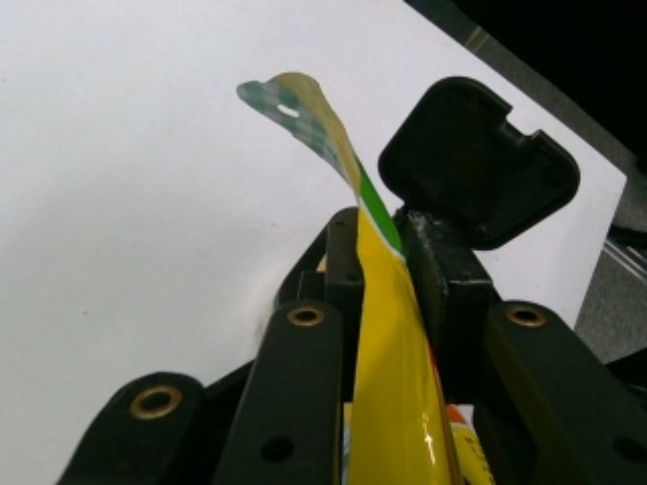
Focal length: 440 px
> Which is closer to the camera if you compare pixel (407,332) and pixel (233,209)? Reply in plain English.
That would be pixel (407,332).
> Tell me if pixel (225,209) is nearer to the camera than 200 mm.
no
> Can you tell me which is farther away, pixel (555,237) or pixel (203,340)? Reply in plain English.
The farther one is pixel (555,237).
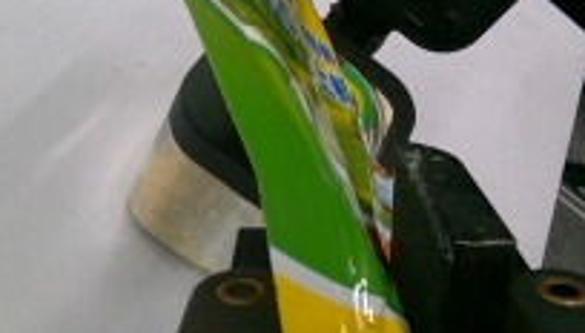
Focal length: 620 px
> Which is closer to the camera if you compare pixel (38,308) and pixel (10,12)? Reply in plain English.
That would be pixel (38,308).
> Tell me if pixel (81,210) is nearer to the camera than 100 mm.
no
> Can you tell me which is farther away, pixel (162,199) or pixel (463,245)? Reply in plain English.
The farther one is pixel (162,199).
